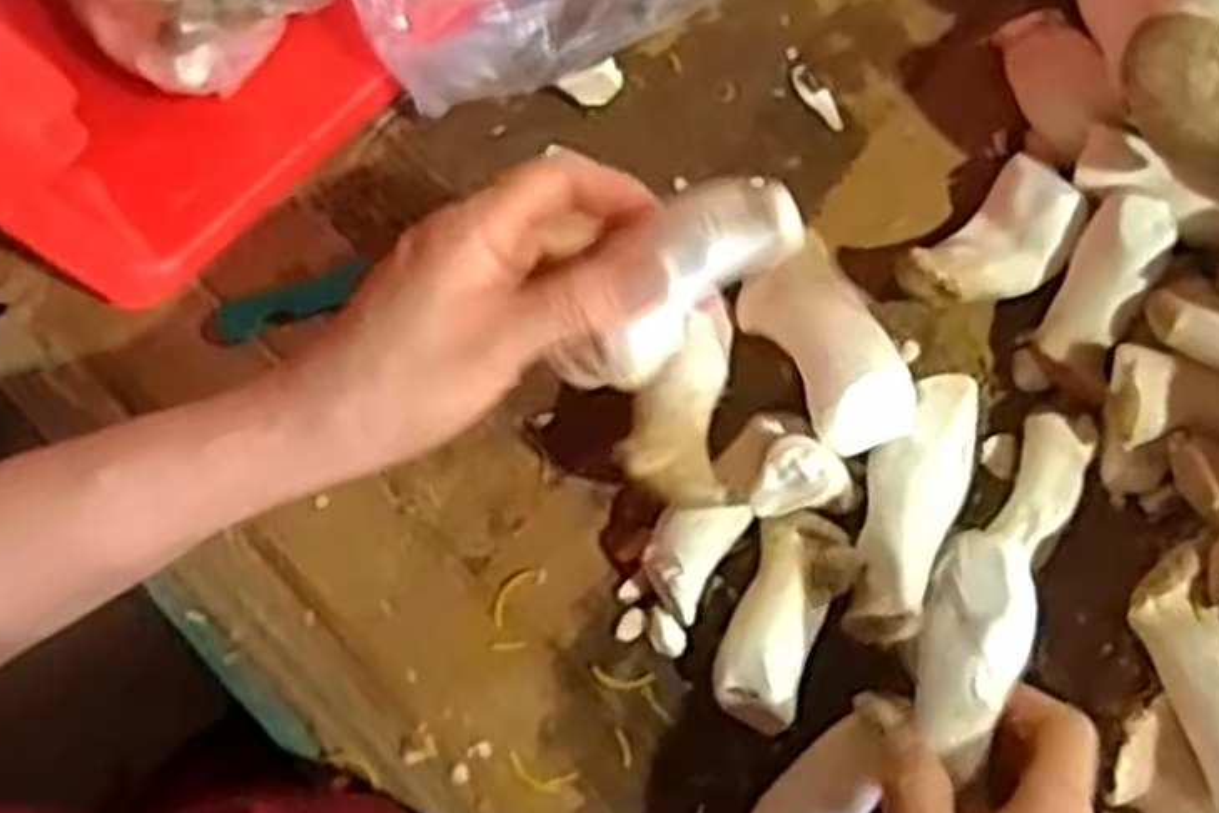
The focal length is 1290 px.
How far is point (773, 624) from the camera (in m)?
0.48
